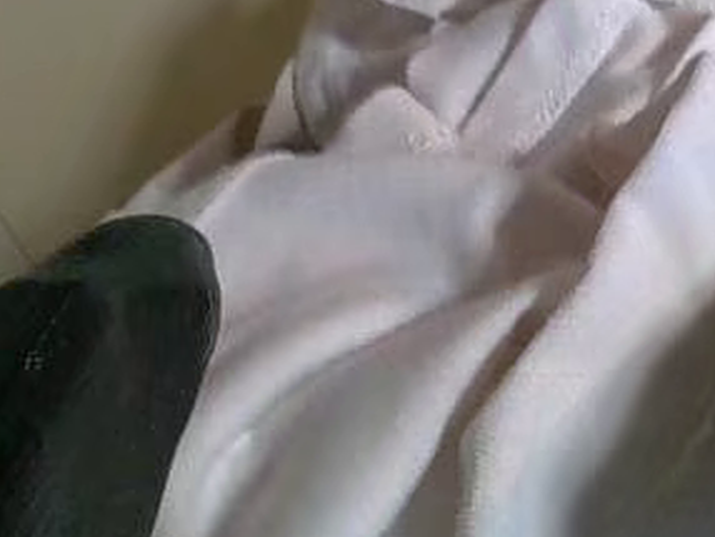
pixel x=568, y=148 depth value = 0.157 m
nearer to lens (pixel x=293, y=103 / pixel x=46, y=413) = pixel x=46, y=413
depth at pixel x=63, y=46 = 0.464 m
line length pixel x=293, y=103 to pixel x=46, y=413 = 0.262 m
